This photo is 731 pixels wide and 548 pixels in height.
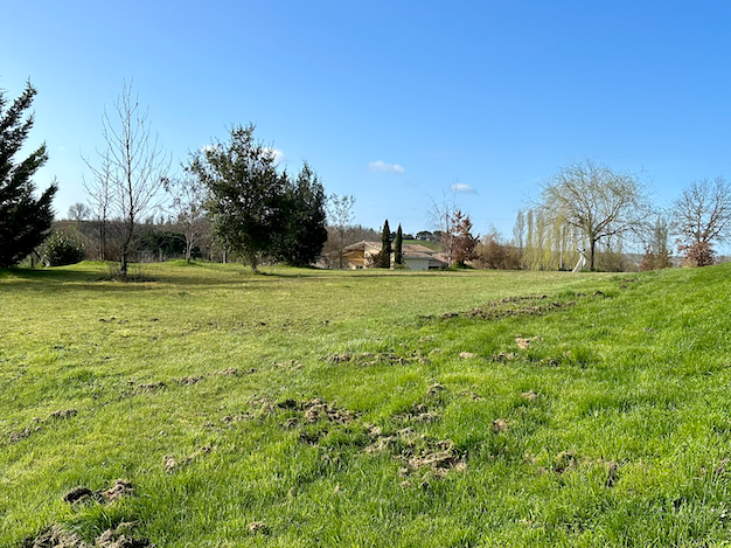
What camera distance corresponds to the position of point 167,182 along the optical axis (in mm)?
27698

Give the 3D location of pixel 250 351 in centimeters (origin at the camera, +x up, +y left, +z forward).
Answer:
(-127, 186, 790)

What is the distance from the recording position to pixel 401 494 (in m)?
3.07

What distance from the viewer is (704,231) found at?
36.0 metres

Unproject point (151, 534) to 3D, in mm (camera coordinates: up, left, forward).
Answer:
(-1563, 1278, 2916)

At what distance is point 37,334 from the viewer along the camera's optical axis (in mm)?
9426

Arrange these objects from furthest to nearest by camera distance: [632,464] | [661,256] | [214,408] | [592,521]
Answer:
[661,256] > [214,408] > [632,464] > [592,521]

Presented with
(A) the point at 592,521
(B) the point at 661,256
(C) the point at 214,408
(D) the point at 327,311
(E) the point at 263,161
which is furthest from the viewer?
(B) the point at 661,256

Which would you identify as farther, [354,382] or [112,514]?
[354,382]

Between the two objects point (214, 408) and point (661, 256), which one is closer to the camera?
point (214, 408)

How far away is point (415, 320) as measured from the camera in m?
9.56

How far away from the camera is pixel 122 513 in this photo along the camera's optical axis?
3130 millimetres

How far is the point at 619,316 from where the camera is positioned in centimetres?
778

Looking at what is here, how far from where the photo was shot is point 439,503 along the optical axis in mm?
2933

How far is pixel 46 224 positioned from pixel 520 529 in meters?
27.1

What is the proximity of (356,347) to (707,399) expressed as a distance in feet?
15.5

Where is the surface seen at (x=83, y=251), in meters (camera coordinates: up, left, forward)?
(1.61, 20.76, 36.18)

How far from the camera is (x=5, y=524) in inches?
127

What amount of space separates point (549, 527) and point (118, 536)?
8.13 feet

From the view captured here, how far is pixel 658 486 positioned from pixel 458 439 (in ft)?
4.65

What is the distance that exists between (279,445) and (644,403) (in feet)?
10.1

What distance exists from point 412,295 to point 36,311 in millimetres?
10968

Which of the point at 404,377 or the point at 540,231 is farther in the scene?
the point at 540,231
